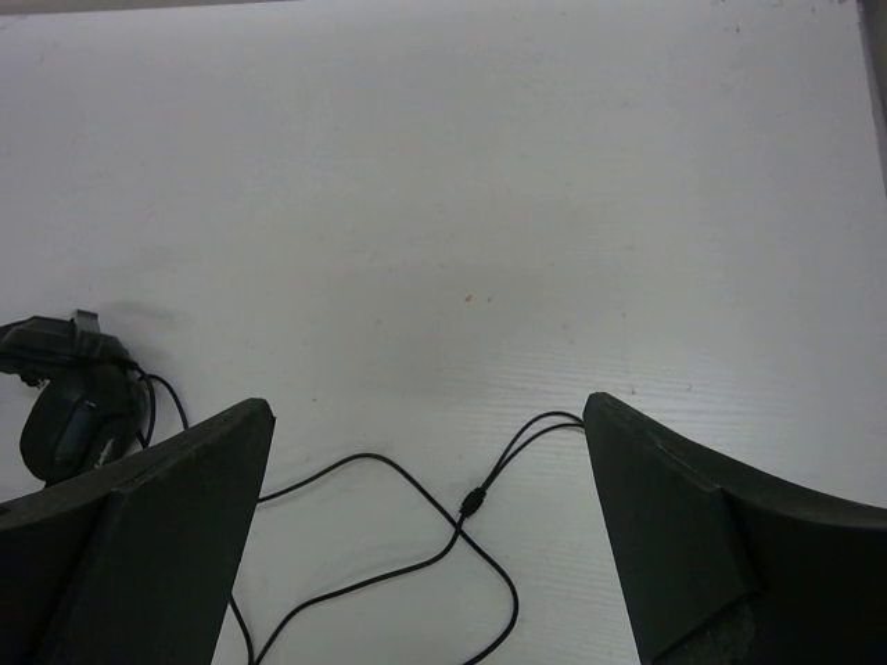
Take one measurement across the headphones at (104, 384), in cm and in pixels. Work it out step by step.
Actual size ≈ 7.6 cm
Edge pixels: (37, 402), (144, 375)
Size in pixels = √((144 - 37)² + (402 - 375)²) = 110 px
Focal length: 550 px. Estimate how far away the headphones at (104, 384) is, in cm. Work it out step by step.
Distance from the camera = focal length · actual size / size in pixels = 550 · 7.6 / 110 = 38.0 cm
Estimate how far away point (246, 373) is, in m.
0.433
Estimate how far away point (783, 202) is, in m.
0.408
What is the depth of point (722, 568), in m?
0.076
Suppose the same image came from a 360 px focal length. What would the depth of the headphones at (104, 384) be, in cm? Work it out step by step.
Distance from the camera = focal length · actual size / size in pixels = 360 · 7.6 / 110 = 24.9 cm
